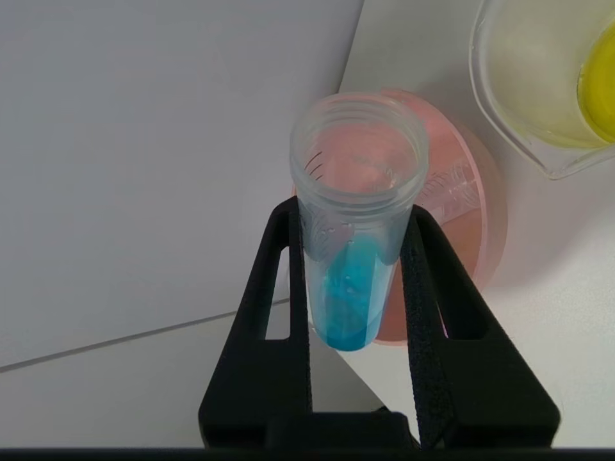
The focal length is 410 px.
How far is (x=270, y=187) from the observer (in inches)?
14.34

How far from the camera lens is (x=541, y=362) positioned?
0.246m

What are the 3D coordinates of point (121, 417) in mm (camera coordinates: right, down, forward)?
(-166, 167, 371)

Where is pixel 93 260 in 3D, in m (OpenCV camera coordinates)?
(-0.150, 0.021, 0.293)

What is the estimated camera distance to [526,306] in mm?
250

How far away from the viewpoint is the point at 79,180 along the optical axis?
0.859 feet

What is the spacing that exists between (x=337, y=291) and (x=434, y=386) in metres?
0.051

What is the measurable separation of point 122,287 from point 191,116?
0.140 metres

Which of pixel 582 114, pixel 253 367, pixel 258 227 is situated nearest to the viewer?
pixel 253 367

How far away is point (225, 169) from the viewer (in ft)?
1.071

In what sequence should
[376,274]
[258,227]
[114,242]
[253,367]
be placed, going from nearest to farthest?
[253,367], [376,274], [114,242], [258,227]

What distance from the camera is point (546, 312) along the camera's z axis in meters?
0.241

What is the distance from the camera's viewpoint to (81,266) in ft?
0.947

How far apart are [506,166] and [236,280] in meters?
0.250

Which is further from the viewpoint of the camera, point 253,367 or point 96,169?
point 96,169

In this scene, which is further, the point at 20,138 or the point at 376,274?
the point at 20,138

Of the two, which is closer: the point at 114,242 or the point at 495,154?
the point at 495,154

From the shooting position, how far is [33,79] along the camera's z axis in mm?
222

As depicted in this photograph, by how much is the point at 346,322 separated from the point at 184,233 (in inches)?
8.88

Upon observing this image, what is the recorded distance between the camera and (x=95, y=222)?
0.921ft

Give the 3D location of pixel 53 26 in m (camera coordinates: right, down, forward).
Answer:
(-0.133, -0.107, 0.216)

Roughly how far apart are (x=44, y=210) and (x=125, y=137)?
6.6 centimetres

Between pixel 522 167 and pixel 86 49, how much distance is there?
0.260 meters
